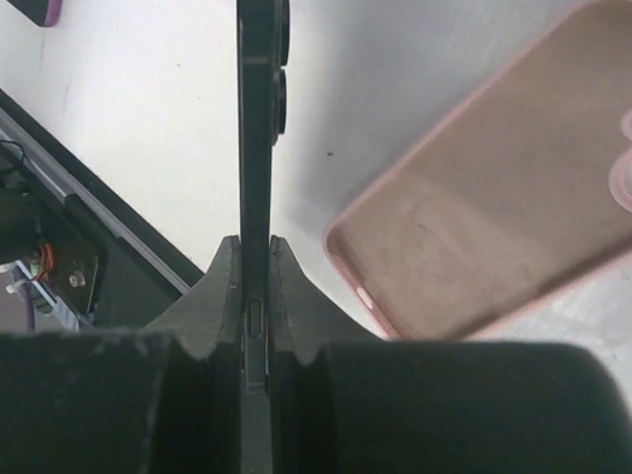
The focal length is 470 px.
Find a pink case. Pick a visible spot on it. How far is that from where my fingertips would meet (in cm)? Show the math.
Where the fingertips would meet: pixel (257, 246), depth ≈ 14.9 cm
Pink case: pixel (519, 197), depth ≈ 17.7 cm
Forward = object depth - fingertip depth = 17.7 - 14.9 = 2.8 cm
Right of the fingertips ≈ 9.9 cm
Down from the fingertips ≈ -1.5 cm
Straight-line distance = √(forward² + right² + down²) = √(2.8² + 9.9² + (-1.5)²) = 10.4 cm
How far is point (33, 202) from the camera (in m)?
0.396
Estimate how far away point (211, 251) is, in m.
0.291
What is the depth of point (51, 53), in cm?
36.2
